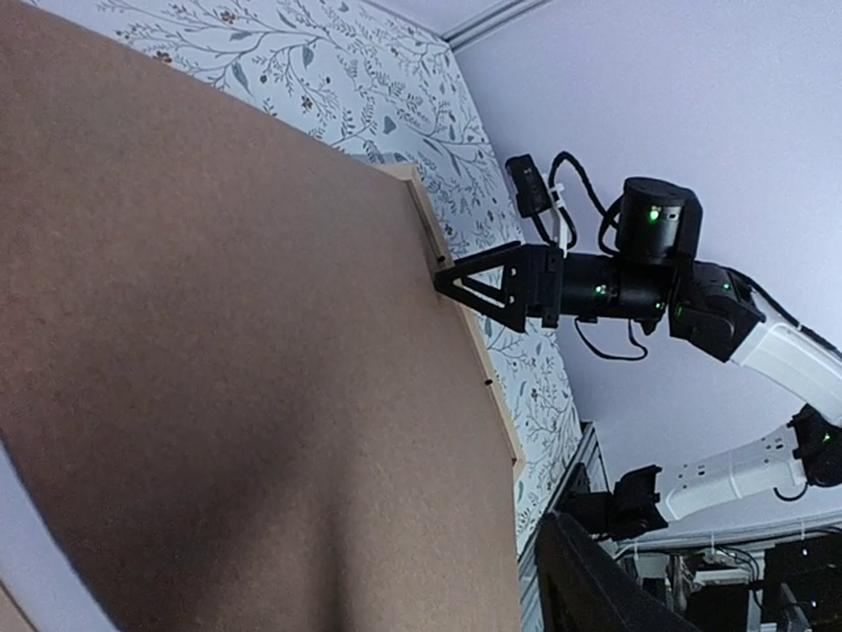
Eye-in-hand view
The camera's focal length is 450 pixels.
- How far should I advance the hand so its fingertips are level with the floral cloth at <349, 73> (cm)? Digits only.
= 42.1
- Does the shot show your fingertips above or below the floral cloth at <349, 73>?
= below
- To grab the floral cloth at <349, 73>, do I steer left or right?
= left
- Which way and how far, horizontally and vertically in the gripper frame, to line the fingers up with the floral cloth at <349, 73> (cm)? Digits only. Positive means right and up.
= [-7.3, 12.9]
